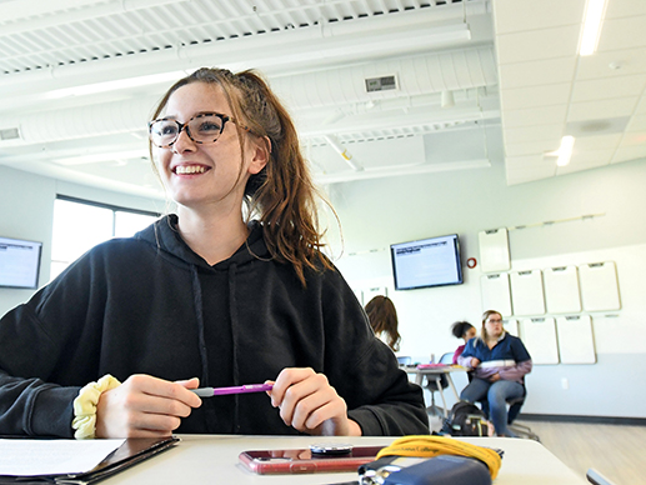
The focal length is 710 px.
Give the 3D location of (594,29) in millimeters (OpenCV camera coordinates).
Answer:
(1739, -1416, 4959)

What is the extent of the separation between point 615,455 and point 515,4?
383cm

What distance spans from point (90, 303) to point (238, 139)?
0.45m

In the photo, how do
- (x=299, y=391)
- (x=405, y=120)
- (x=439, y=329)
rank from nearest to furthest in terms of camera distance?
(x=299, y=391)
(x=405, y=120)
(x=439, y=329)

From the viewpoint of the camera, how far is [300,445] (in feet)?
3.18

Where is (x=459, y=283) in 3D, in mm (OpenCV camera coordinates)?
(1760, 523, 10152)

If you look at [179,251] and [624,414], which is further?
[624,414]

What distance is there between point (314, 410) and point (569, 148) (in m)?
7.64

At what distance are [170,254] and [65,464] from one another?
76 cm

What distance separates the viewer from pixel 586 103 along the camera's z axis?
6.48 m

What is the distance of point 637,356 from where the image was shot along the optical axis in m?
9.00

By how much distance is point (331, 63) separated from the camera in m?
6.94

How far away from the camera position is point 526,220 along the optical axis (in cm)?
985

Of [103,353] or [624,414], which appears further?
[624,414]

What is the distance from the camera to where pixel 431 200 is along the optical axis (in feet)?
34.7

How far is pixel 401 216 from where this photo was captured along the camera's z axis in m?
10.8

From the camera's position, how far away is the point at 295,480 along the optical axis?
0.72 metres

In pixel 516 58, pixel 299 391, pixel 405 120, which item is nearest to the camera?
pixel 299 391

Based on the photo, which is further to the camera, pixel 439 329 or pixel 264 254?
pixel 439 329

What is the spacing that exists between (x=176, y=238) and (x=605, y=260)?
859cm

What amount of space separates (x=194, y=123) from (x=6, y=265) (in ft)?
26.7

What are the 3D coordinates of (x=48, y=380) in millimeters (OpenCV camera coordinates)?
(-541, 272, 1341)

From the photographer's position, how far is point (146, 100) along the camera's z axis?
661 centimetres
